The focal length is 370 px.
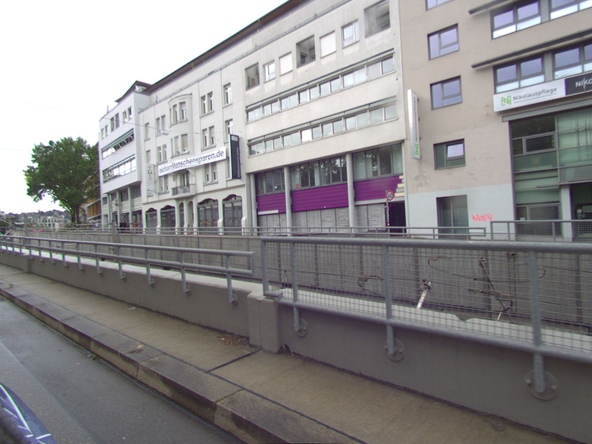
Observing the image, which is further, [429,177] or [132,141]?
[132,141]

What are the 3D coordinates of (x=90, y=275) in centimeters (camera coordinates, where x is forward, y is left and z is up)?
(729, 398, -102)

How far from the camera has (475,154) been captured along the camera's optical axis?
68.3ft

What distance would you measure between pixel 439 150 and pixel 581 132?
698cm

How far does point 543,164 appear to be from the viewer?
19.1 metres

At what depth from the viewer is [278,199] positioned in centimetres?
3253

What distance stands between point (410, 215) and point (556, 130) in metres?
8.87

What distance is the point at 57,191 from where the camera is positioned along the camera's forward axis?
6943cm

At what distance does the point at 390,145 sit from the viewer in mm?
25015

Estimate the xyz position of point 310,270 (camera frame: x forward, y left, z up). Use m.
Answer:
(13.98, -0.58, -1.79)

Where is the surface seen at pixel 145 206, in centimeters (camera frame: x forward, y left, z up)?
(4743, 1912, 191)

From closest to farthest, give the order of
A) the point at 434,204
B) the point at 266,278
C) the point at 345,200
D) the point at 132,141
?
the point at 266,278
the point at 434,204
the point at 345,200
the point at 132,141

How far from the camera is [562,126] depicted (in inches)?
732

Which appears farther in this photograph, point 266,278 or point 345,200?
point 345,200

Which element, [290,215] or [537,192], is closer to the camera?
[537,192]

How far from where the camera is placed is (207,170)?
3866 cm

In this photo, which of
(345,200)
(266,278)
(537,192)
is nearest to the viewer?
(266,278)

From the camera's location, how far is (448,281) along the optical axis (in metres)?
10.5

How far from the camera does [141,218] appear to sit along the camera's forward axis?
173 ft

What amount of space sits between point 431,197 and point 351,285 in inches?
480

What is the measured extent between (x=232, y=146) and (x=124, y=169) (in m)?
25.3

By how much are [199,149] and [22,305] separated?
3376 cm

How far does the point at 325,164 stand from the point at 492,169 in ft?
41.7
